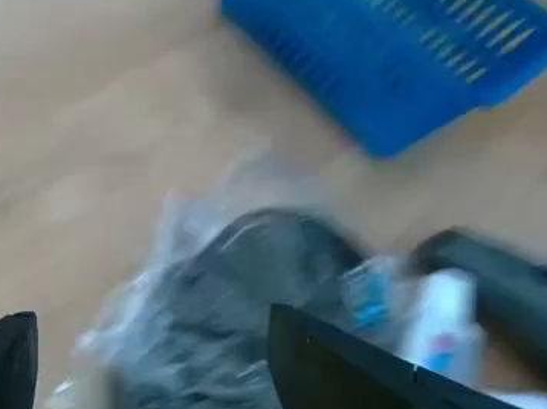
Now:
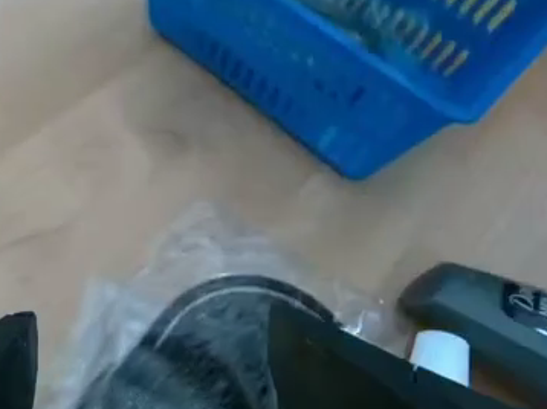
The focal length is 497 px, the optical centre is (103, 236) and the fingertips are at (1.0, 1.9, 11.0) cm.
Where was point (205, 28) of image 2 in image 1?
[272, 11]
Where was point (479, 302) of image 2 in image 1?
[483, 256]
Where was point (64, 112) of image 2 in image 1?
[143, 66]
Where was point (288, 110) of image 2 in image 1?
[334, 89]
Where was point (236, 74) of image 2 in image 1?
[291, 54]
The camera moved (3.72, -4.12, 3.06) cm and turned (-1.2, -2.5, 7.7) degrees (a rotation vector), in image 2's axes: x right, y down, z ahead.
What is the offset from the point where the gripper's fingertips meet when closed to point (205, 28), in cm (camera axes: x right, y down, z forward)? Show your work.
Match in image 1: (272, 11)
Lens distortion: small
With the camera's turn undone = (272, 11) rotated by (1.2, 2.5, -7.7) degrees = (265, -28)
Disparity in x = 265 - 205 = 60 px
Pixels from centre = 265 - 103 = 162 px
Depth = (focal length × move right - pixels from centre × move ahead) / disparity = (497 × 3.72 - 162 × 3.06) / 60 = (1848.84 - 495.72) / 60 = 1353.12 / 60 = 22.6 cm
Right of the camera = (x - centre x) × depth / focal length = (205 - 103) × 22.6 / 497 = 4.6 cm
Down from the camera = (y - centre y) × depth / focal length = (28 - 236) × 22.6 / 497 = -9.5 cm
From the fingertips = (right, down, depth) - fingertips = (4.6, -9.5, 22.6) - (1.0, 1.9, 11.0) = (3.6, -11.4, 11.6) cm
Between the fingers? no
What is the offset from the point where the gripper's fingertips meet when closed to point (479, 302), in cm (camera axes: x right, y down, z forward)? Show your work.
Match in image 1: (483, 256)
Lens distortion: small
With the camera's turn undone = (483, 256) rotated by (1.2, 2.5, -7.7) degrees = (517, 192)
Disparity in y = 192 - 302 = -110 px
Pixels from centre = 192 - 236 = -44 px
Depth = (focal length × move down - pixels from centre × move ahead) / disparity = (497 × (-4.12) - (-44) × 3.06) / (-110) = (-2047.64 - (-134.64)) / (-110) = -1913 / (-110) = 17.4 cm
Right of the camera ≈ 13.3 cm
Down from the camera ≈ 2.4 cm
From the fingertips = (right, down, depth) - fingertips = (13.3, 2.4, 17.4) - (1.0, 1.9, 11.0) = (12.3, 0.5, 6.4) cm
Between the fingers? no
